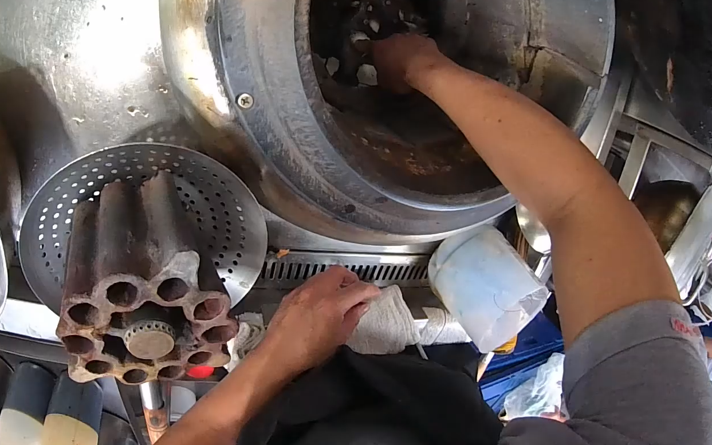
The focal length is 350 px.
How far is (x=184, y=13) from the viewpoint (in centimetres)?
20.3

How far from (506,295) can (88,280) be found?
0.476 meters

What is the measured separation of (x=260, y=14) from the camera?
0.202m

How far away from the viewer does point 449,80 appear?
321mm

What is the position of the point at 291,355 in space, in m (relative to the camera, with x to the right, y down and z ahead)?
(-0.061, 0.131, 0.323)

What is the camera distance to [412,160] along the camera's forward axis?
0.389m

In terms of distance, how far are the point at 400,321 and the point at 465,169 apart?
0.775 feet

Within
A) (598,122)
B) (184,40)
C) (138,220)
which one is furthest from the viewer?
(598,122)

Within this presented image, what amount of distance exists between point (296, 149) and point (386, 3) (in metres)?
0.414

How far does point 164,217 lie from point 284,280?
27.5cm

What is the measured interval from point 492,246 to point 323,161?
12.51 inches

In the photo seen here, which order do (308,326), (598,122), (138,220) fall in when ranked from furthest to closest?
(598,122) → (308,326) → (138,220)

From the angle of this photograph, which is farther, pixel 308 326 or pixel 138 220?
pixel 308 326

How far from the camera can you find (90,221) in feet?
0.779

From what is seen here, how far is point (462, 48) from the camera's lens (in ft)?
1.706

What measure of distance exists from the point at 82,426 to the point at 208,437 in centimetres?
23.6

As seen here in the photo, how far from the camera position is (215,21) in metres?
0.206

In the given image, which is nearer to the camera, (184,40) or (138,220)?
(184,40)

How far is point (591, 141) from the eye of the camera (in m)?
0.519

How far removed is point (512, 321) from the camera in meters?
0.546

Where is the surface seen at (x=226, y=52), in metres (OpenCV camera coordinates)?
(-0.091, -0.122, 0.218)

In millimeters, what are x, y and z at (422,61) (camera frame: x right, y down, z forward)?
(74, -171, 345)
